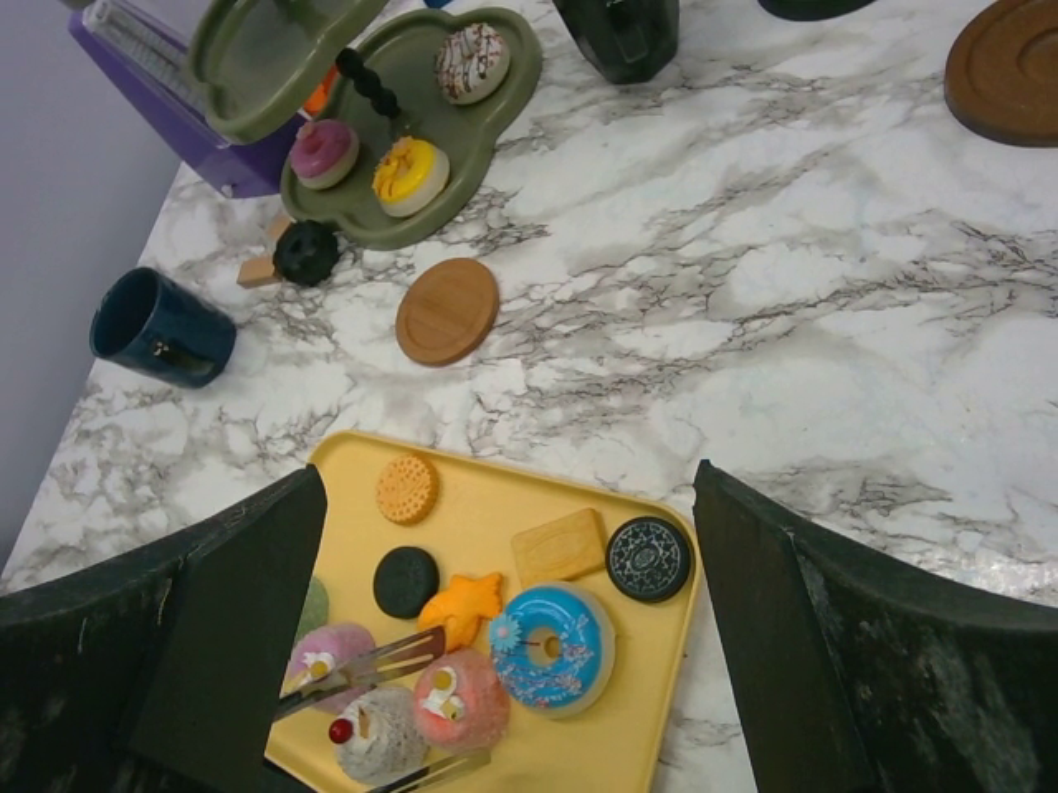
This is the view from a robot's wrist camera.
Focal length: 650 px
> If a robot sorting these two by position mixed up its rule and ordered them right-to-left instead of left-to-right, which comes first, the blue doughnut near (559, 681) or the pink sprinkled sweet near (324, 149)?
the blue doughnut
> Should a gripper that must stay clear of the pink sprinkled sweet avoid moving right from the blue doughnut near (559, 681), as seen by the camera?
no
